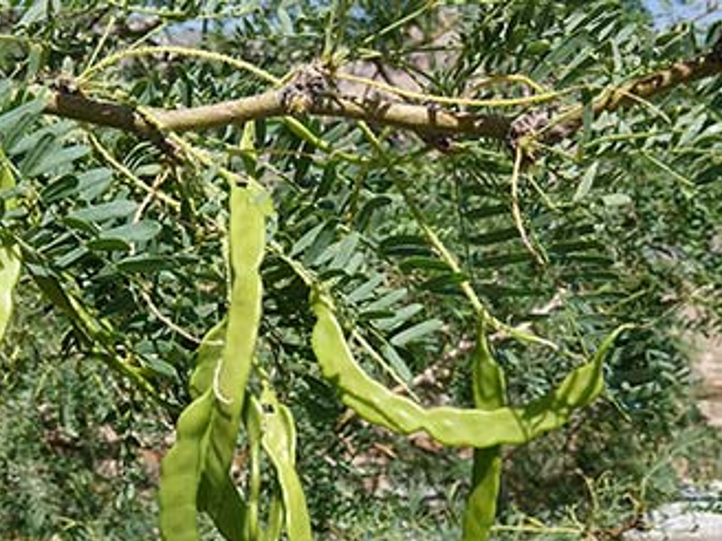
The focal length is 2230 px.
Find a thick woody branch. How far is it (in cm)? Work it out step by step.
Location: (271, 111)
Edge pixels: (47, 111), (509, 124)
Span in the image = √((509 − 47)² + (124 − 111)²) = 462 px
Actual span ≈ 13.6 cm
Depth = focal length × actual span / span in the image = 2230 × 13.6 / 462 = 65.6 cm
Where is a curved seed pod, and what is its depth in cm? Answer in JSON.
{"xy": [216, 487], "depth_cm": 60.3}
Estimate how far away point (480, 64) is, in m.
0.709
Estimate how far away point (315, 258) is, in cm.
67.6
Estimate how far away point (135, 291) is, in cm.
68.8
